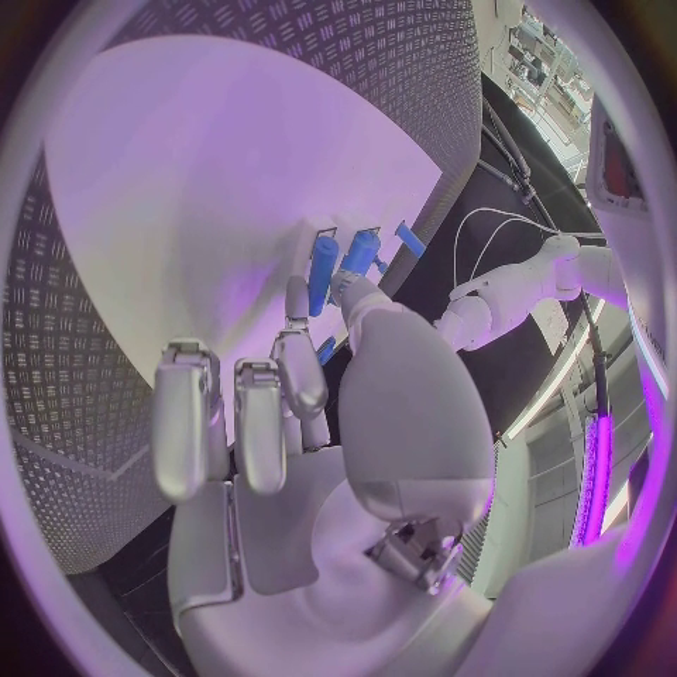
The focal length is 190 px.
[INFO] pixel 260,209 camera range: 3 inches.
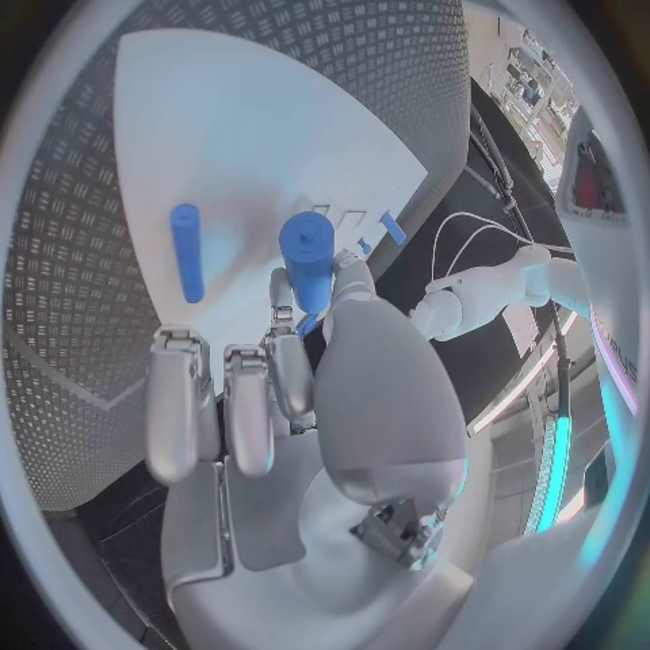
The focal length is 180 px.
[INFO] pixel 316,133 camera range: 4 inches.
